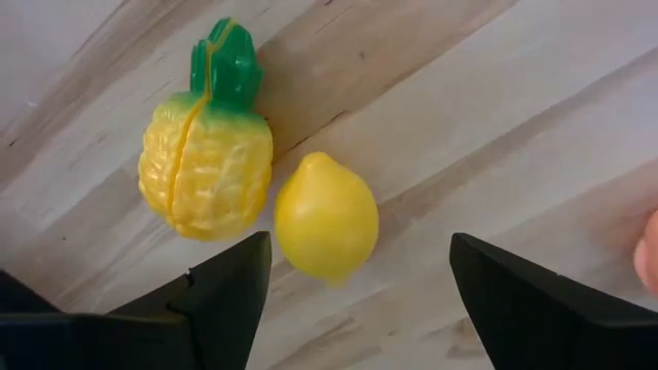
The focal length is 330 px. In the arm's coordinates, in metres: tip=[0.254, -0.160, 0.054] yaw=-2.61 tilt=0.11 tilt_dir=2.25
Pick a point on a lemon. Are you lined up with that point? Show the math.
Lemon: pixel (326, 218)
Where the gripper would land: (353, 192)
Error right in the image ≈ -0.011 m
Error up in the image ≈ -0.007 m
Image right, in the arm's axes = (cos(yaw), sin(yaw)) = (cos(-2.61), sin(-2.61)) = (-0.862, -0.507)
Image up, in the arm's axes = (-sin(yaw), cos(yaw)) = (0.507, -0.862)
Move = error right × image right + error up × image up = -0.011 × (-0.862, -0.507) + (-0.007) × (0.507, -0.862) = (0.006, 0.012) m
New position = tip + move = (0.254, -0.160) + (0.006, 0.012) = (0.260, -0.148) m
Distance to move = √(0.006² + 0.012²) = 0.013 m
Lined up (within 0.02 m)? 0.013 < 0.02, so yes
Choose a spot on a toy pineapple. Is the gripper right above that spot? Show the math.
Toy pineapple: pixel (207, 164)
Where the gripper would land: (353, 192)
Error right in the image ≈ -0.058 m
Error up in the image ≈ 0.016 m
Image right, in the arm's axes = (cos(yaw), sin(yaw)) = (cos(-2.61), sin(-2.61)) = (-0.862, -0.507)
Image up, in the arm's axes = (-sin(yaw), cos(yaw)) = (0.507, -0.862)
Move = error right × image right + error up × image up = -0.058 × (-0.862, -0.507) + 0.016 × (0.507, -0.862) = (0.058, 0.016) m
New position = tip + move = (0.254, -0.160) + (0.058, 0.016) = (0.312, -0.144) m
Distance to move = √(0.058² + 0.016²) = 0.060 m
Lined up (within 0.02 m)? 0.060 ≥ 0.02, so no
